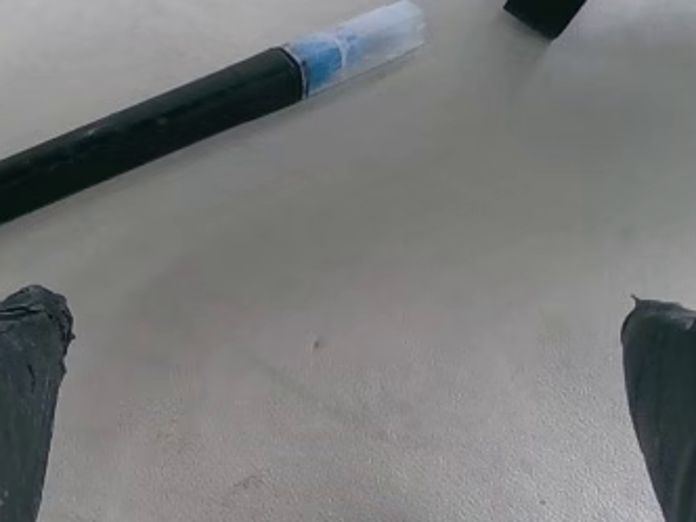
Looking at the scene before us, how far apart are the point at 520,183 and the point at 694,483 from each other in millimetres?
80

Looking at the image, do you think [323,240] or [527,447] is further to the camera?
[323,240]

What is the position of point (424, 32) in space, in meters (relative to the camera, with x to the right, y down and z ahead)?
(0.017, -0.052, 0.191)

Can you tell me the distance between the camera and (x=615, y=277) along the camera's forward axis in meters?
0.144

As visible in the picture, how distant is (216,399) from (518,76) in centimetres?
9.5

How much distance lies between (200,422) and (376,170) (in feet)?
0.205

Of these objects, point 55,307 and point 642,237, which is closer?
point 55,307

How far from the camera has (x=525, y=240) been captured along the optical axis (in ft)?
0.495

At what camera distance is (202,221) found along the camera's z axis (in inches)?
6.03

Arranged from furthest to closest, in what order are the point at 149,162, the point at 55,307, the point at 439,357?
the point at 149,162
the point at 439,357
the point at 55,307

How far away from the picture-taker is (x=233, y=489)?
0.119 metres

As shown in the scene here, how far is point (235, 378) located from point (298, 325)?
0.56 inches

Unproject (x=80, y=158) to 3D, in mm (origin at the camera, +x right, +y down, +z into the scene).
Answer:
(-52, -20, 156)

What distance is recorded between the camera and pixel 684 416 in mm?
90

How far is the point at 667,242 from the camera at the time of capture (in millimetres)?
149

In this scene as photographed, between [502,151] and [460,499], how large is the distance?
0.072m

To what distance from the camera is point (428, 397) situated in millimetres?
130

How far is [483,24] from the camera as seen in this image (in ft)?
0.629

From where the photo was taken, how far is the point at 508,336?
138mm

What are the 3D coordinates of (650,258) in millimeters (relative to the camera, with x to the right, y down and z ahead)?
(51, 0, 147)

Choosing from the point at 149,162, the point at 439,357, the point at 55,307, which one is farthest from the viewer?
the point at 149,162

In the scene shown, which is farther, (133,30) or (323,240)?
(133,30)
